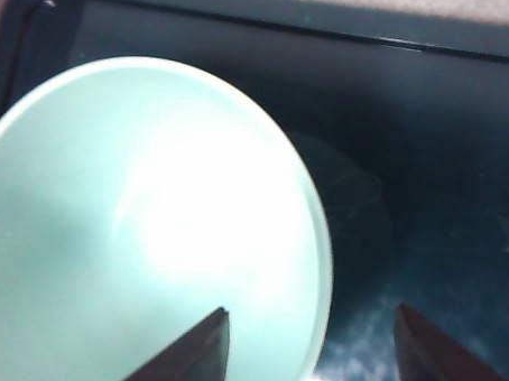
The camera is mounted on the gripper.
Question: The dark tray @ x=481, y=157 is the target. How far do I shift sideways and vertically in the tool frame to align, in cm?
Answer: Go 5.6 cm to the right and 2.5 cm up.

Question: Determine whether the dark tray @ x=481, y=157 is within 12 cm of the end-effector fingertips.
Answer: yep

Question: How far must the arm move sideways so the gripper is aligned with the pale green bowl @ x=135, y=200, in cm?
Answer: Looks like 6.6 cm to the left.

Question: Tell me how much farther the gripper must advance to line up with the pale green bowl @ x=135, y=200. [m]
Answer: 0.072 m ahead.

